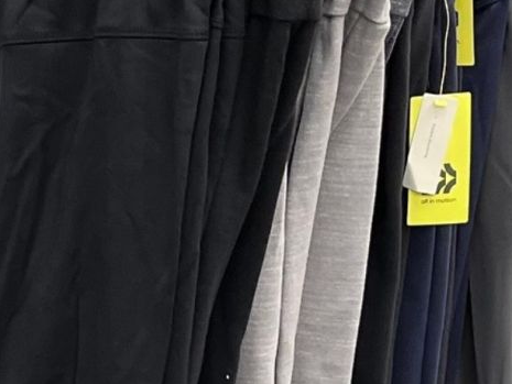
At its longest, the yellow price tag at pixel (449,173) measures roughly 0.12 meters.
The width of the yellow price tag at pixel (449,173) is 0.06 meters.
